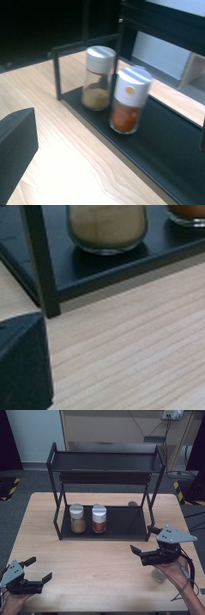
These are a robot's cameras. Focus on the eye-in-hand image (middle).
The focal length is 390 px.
| the point at (195,384) depth value | 24.3 cm. |
| the point at (43,295) depth from viewpoint | 29.8 cm. |
| depth at the point at (63,366) | 26.6 cm. |
| distance the point at (182,300) to the point at (177,236) | 9.3 cm. |
| the point at (195,275) distance to camera | 34.9 cm. |
| the point at (177,236) depth (from camera) | 38.3 cm. |
| the point at (182,300) z-depth | 31.9 cm. |
